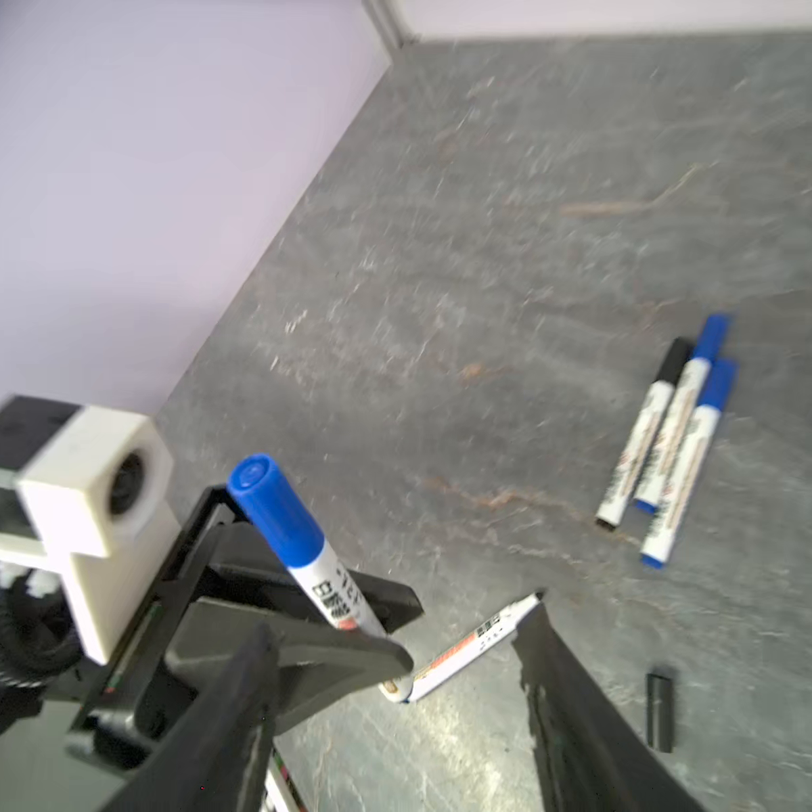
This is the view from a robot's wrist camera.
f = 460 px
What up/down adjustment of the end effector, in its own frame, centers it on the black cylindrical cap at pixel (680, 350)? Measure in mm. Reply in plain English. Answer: Go 33 mm down.
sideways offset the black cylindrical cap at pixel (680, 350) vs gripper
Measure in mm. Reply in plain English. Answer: Around 199 mm to the right.
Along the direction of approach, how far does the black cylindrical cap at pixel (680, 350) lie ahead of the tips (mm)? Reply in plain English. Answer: That'd be 235 mm.
